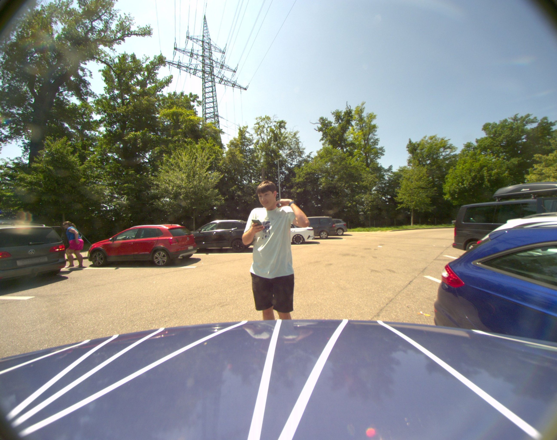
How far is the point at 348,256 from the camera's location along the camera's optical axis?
27.5ft

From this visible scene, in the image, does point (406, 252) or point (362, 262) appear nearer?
point (362, 262)

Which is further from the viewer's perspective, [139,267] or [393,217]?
[393,217]

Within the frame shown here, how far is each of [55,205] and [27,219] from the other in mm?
7352

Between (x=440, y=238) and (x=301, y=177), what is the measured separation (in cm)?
1722

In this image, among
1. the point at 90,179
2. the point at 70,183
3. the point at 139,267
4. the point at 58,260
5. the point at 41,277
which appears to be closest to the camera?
the point at 41,277

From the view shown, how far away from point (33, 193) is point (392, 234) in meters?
25.1

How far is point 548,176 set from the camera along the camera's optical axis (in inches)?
535

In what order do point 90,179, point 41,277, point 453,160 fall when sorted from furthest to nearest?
point 453,160 > point 90,179 > point 41,277

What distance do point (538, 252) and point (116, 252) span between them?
9488 mm

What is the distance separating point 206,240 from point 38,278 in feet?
17.1

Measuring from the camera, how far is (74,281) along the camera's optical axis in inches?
231

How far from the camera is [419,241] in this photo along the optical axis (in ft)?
42.0

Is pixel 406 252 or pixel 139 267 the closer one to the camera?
pixel 139 267

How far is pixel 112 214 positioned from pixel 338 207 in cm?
2865

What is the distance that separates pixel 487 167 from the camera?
942 inches

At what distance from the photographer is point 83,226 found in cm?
2122

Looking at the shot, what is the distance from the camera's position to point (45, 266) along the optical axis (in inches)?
214

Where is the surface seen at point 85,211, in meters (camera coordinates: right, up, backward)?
(-12.98, 0.73, -13.07)

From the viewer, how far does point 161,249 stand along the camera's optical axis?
22.2 ft

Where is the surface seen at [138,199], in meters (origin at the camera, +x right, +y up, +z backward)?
(-15.06, 2.40, -20.84)

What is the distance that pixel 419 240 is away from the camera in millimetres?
13214

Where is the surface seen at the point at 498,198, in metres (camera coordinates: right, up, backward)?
(6.94, 0.74, -6.21)
